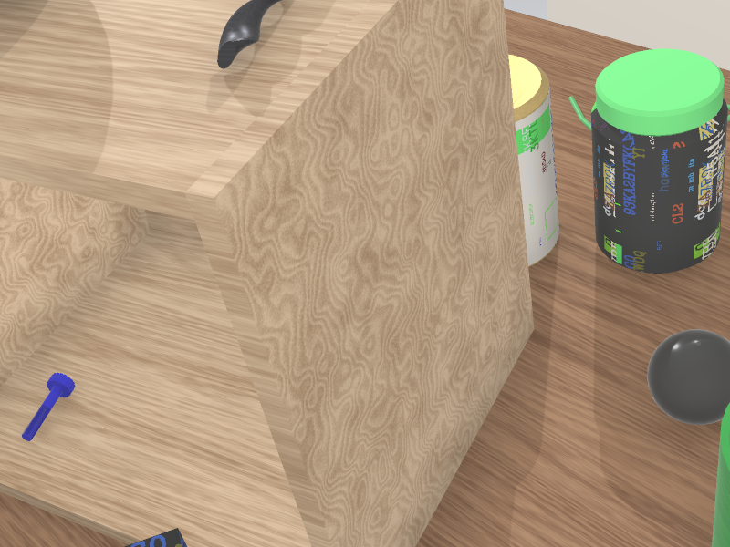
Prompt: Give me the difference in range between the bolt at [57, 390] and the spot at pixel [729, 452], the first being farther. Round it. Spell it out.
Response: nineteen centimetres

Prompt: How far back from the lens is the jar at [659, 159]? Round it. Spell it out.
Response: fifty-three centimetres

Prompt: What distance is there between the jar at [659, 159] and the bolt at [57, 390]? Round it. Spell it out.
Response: thirty-five centimetres

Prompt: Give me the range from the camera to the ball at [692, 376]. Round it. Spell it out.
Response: forty-eight centimetres

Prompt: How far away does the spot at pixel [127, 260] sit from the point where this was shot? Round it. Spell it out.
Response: sixty-seven centimetres

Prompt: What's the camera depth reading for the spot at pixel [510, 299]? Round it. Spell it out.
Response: fifty-three centimetres

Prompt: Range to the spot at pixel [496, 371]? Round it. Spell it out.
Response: fifty-three centimetres

